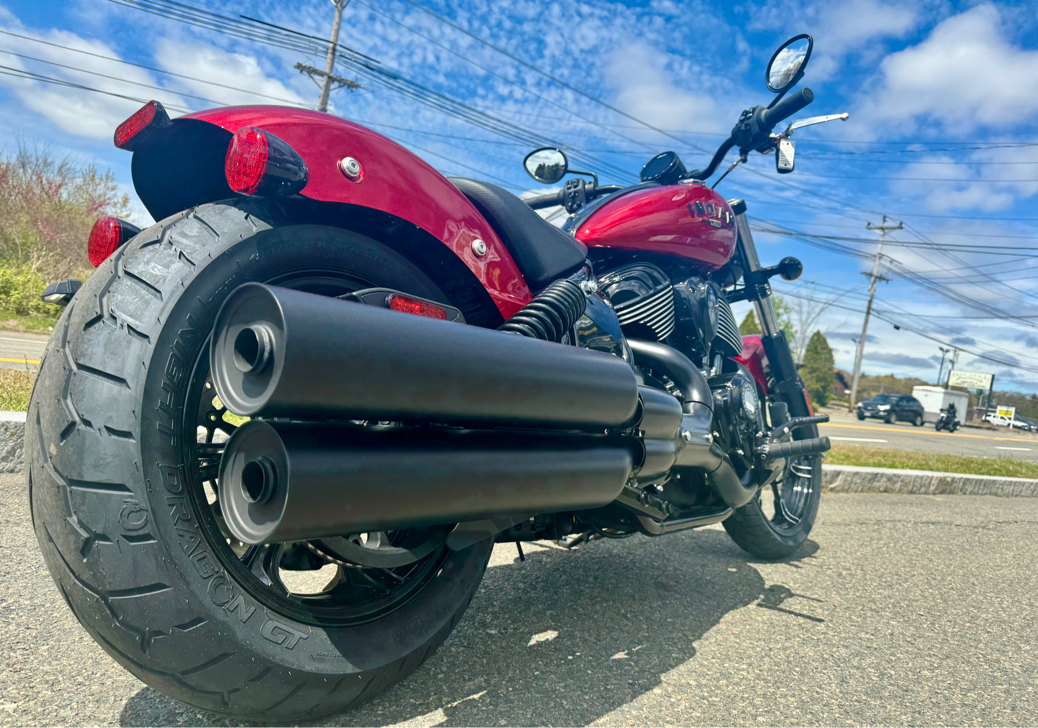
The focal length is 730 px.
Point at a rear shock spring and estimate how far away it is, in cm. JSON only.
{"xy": [549, 312], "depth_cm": 111.3}
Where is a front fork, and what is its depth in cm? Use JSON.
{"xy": [768, 320], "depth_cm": 212.6}
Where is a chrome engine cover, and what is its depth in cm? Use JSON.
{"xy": [640, 300], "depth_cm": 155.2}
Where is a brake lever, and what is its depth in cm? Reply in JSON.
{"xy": [812, 122], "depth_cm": 178.9}
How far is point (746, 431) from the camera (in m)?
1.664
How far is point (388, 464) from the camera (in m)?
0.795
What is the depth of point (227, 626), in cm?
85.5
